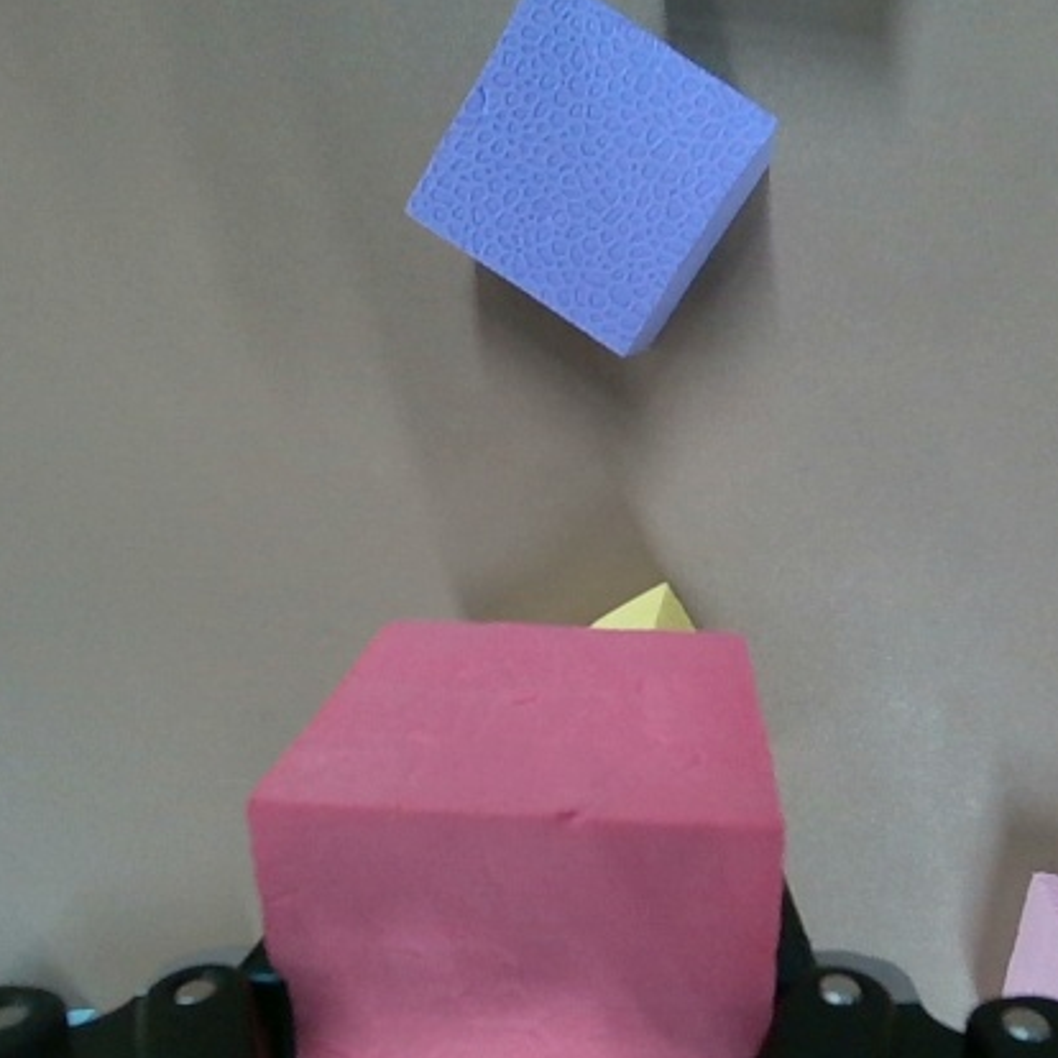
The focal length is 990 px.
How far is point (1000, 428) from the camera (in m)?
0.276
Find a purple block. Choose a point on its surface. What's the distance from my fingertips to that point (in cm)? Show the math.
Where the fingertips would meet: pixel (551, 932), depth ≈ 16.4 cm
Purple block: pixel (596, 162), depth ≈ 21.5 cm
Forward = object depth − fingertip depth = 21.5 − 16.4 = 5.1 cm
Right of the fingertips ≈ 0.7 cm
Down from the fingertips ≈ -14.8 cm
Straight-line distance = √(forward² + right² + down²) = √(5.1² + 0.7² + (-14.8)²) = 15.7 cm
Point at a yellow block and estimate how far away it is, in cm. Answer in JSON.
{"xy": [665, 609], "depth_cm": 28.3}
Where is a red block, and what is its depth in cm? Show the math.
Pixel: (517, 839)
Edges: (261, 891), (780, 891)
Size in the image = 780 − 261 = 519 px
True size ≈ 5.9 cm
Depth = focal length × true size / size in the image = 990 × 5.9 / 519 = 11.3 cm
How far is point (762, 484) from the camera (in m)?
0.288
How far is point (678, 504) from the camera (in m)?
0.292
